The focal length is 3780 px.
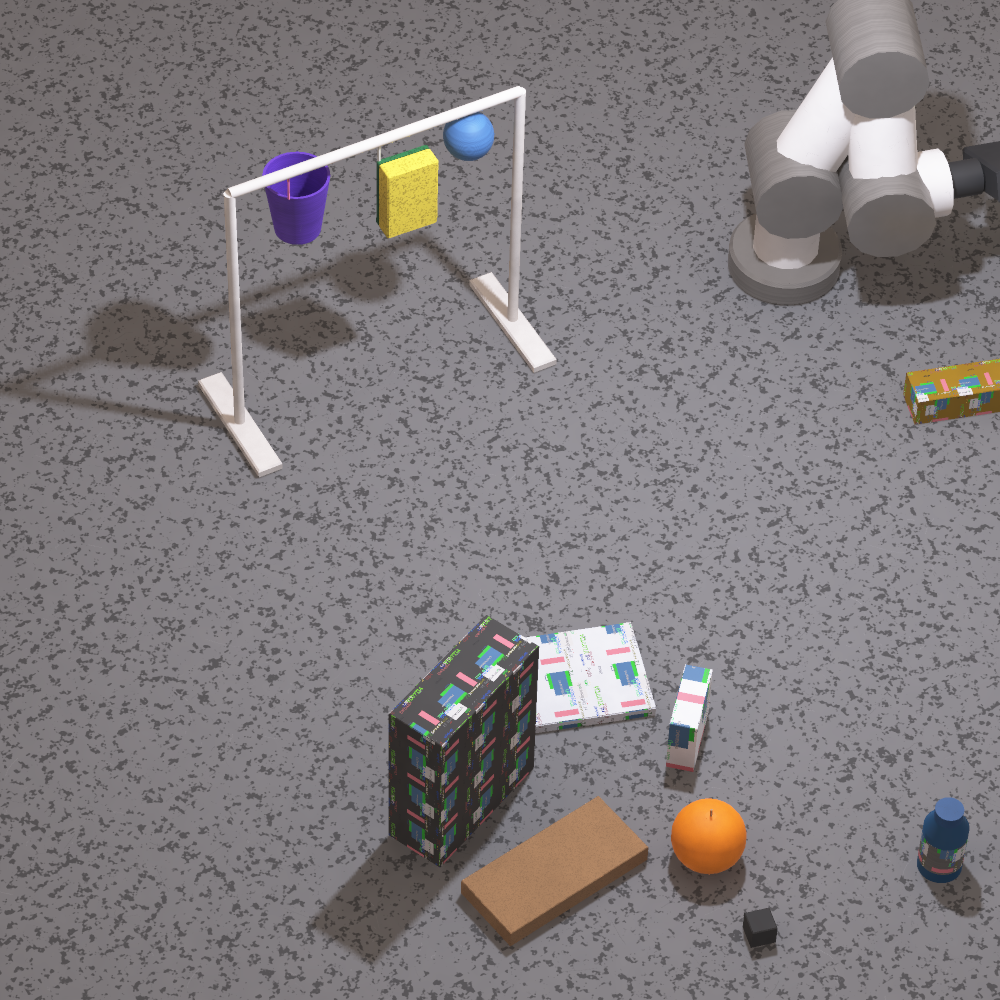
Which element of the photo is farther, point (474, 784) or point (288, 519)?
point (288, 519)

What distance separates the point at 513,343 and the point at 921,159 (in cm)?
51.9

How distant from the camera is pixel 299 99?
4.700 metres

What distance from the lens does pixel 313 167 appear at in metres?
4.084

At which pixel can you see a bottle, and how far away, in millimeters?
(943, 841), 3887 millimeters

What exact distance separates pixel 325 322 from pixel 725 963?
0.997 meters

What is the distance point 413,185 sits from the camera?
13.608 ft

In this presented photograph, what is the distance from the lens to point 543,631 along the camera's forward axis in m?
4.150

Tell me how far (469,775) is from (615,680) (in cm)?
27.5

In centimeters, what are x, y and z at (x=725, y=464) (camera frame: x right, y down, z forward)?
(25.7, -4.1, 431.6)

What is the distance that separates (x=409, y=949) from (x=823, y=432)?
2.815ft

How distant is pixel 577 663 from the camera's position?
410.5 centimetres

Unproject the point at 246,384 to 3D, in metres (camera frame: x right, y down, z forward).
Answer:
(-0.294, -0.134, 4.382)

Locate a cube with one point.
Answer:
[760, 927]

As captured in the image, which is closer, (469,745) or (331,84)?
(469,745)

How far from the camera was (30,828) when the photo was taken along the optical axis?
396.1cm

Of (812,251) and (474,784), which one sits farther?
(812,251)

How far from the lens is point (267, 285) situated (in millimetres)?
4488

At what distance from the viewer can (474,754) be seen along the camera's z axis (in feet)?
12.680
